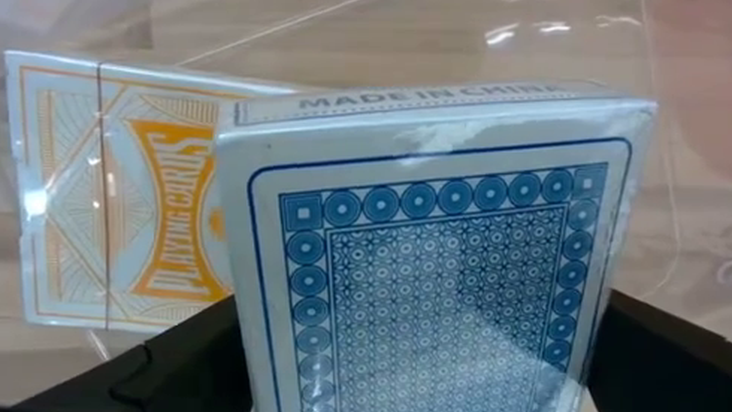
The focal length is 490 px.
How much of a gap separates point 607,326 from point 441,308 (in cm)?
3.3

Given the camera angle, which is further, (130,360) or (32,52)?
(32,52)

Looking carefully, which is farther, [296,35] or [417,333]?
[296,35]

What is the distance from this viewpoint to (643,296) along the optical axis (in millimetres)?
153

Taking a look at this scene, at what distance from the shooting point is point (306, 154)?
65 mm

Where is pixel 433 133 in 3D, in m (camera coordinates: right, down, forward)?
(0.009, -0.010, 0.066)

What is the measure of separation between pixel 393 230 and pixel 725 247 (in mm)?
134

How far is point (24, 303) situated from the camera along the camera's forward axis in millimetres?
142

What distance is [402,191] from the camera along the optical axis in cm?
6.9

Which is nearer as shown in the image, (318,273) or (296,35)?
(318,273)

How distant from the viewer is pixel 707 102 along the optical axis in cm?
13.6

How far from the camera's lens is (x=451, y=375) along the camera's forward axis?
8.5cm

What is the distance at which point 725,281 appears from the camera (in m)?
0.152

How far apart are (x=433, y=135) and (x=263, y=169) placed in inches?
0.92

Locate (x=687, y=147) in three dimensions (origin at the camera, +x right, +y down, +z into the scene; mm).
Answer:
(94, -17, 140)

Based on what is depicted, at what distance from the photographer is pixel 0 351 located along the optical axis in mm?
151

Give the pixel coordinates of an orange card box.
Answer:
[129, 212]

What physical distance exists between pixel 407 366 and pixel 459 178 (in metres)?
0.035

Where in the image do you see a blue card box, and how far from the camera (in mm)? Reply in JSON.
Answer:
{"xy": [430, 287], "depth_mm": 77}
